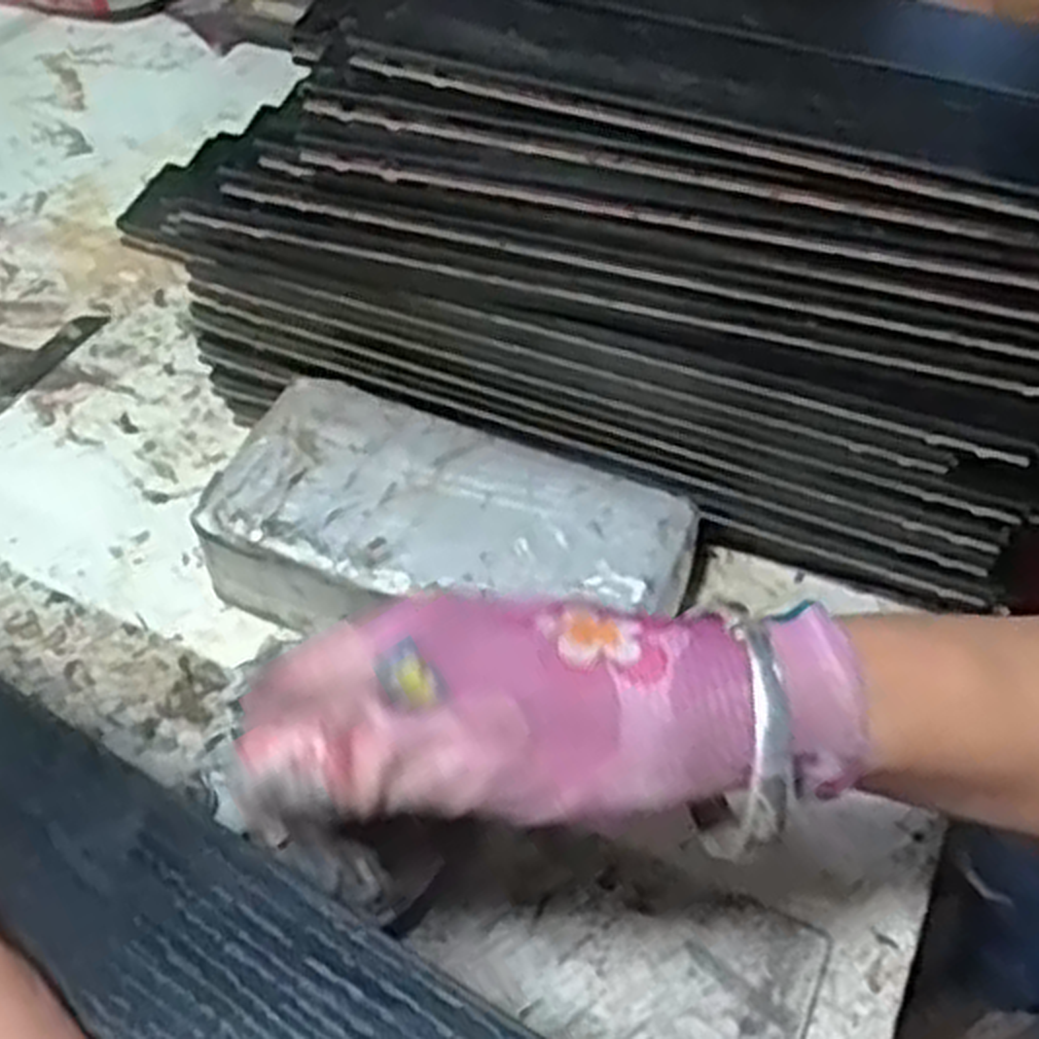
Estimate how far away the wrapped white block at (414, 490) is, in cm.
56.2
